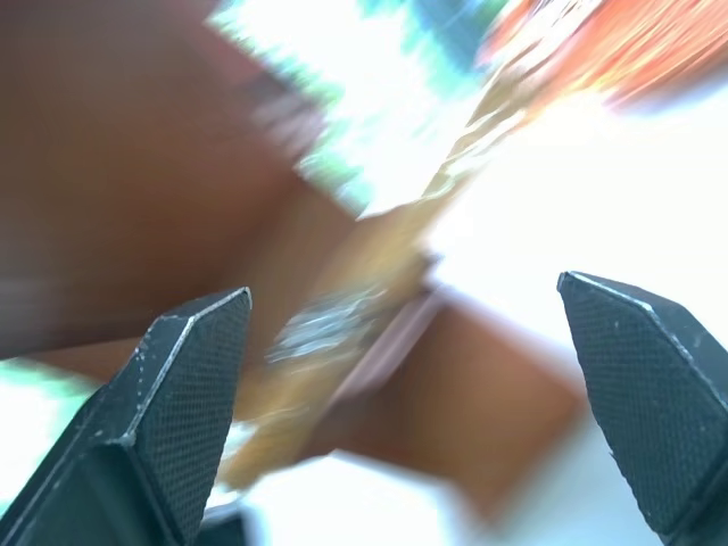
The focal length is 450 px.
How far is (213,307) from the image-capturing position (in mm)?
83

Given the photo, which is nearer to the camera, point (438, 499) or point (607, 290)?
point (607, 290)

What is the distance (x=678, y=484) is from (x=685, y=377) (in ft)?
0.05

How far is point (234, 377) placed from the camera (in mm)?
94

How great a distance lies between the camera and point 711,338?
68mm

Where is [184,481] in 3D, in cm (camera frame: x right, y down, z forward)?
(-2.7, 3.2, 6.8)

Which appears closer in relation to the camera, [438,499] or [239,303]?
[239,303]

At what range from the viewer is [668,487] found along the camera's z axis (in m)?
0.07

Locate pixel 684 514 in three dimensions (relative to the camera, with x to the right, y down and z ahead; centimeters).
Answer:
(4.7, 3.5, 6.5)

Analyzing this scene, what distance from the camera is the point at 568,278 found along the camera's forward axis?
10.2 cm

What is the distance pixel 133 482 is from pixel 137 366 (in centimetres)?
1.6

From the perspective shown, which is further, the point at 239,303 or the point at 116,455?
the point at 239,303

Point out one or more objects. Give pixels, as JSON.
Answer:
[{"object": "book", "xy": [387, 347]}]

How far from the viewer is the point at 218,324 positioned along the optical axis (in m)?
0.08

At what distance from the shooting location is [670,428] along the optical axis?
0.221 feet

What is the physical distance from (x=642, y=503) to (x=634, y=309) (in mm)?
32

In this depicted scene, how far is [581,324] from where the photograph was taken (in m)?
0.10

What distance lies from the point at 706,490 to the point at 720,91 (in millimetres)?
312
